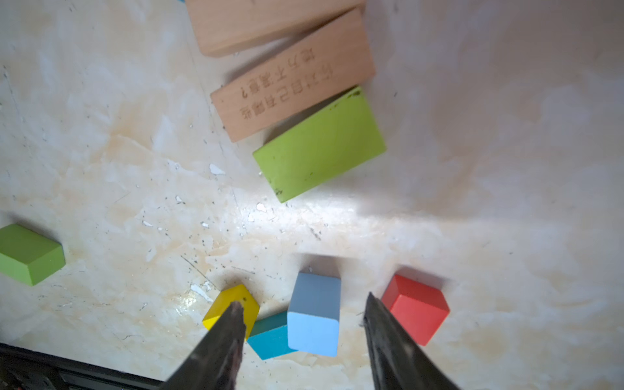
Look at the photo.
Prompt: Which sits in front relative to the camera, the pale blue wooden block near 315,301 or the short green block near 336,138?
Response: short green block

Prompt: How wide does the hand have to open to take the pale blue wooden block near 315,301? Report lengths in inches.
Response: 1.1

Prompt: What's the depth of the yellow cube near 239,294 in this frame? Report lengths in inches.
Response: 6.3

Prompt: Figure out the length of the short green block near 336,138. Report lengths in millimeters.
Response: 61

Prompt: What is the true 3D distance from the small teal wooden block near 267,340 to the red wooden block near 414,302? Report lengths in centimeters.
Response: 10.9

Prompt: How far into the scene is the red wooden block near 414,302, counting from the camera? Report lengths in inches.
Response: 4.9

